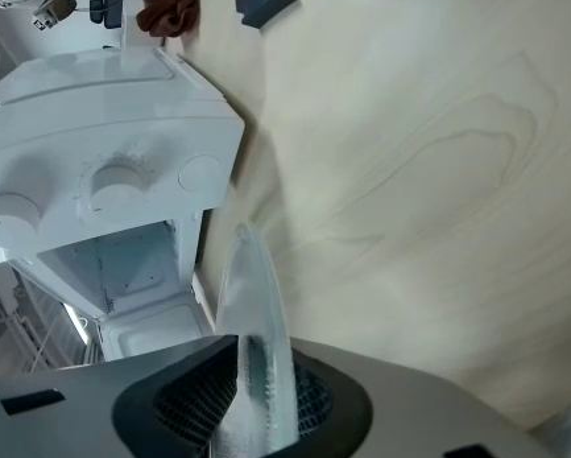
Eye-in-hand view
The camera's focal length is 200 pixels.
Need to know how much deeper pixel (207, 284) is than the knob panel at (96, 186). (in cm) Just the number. 29.5
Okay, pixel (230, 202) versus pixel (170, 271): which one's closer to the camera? pixel (230, 202)
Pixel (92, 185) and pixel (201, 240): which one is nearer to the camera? pixel (92, 185)
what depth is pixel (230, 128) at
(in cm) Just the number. 13.2
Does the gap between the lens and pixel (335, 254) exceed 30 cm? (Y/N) N
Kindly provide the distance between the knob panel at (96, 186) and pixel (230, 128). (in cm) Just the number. 9.8
